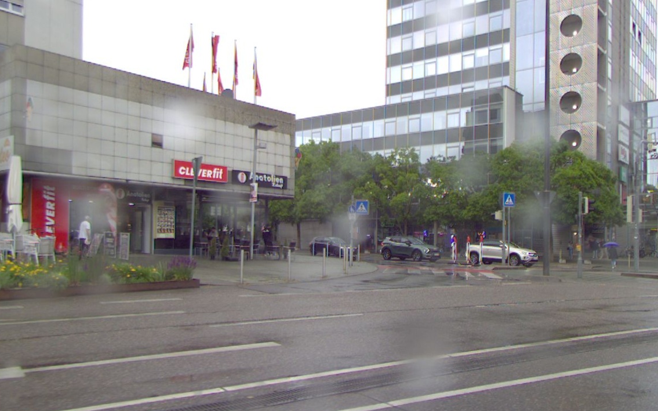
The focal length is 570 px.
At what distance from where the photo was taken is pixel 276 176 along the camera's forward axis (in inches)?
1255

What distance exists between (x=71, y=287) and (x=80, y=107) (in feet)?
44.4

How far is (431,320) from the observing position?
923cm

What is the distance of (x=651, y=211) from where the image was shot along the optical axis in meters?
60.0

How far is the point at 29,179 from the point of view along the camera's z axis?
22782 mm

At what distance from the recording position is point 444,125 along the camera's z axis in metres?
62.7

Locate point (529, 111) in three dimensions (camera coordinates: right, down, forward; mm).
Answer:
(9231, -4128, 26496)

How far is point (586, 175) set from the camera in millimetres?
46170

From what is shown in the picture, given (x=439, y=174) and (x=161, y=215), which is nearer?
(x=161, y=215)

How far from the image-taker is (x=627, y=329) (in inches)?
343

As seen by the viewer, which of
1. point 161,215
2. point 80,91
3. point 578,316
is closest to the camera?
point 578,316

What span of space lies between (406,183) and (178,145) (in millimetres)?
36286

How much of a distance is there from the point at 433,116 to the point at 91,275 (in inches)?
2186

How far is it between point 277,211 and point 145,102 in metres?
38.8

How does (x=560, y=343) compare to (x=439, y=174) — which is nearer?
(x=560, y=343)

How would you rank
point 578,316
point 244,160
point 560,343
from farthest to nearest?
1. point 244,160
2. point 578,316
3. point 560,343

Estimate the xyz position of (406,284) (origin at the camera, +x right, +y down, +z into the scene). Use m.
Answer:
(2.06, 2.02, 15.10)

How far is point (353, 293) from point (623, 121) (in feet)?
196

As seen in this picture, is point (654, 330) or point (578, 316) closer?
point (654, 330)

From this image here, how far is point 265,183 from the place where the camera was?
3133 cm

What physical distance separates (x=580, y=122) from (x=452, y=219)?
14553 millimetres

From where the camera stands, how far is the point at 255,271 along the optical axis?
17885mm

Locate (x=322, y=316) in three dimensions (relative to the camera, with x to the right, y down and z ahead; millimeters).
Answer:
(-118, 1742, 9221)
